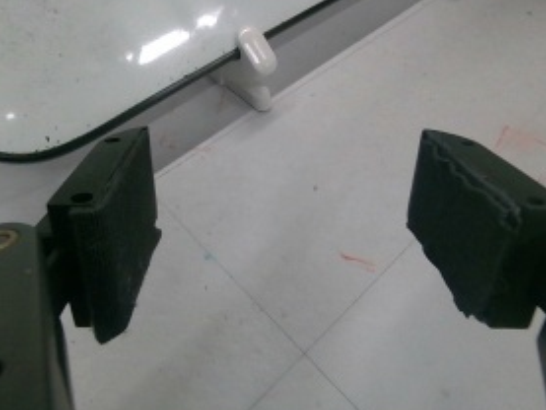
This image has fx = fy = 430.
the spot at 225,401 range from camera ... 14 cm.
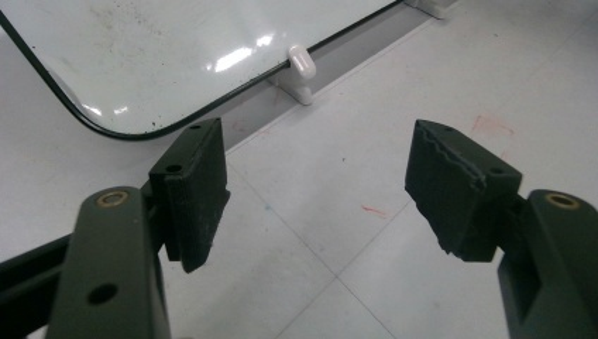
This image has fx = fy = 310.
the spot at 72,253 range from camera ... 6 cm.
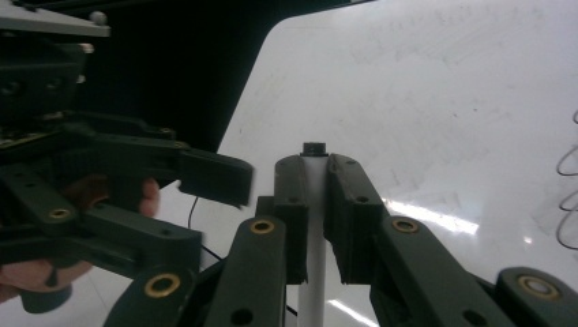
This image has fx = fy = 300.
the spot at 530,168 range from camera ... 17 cm.
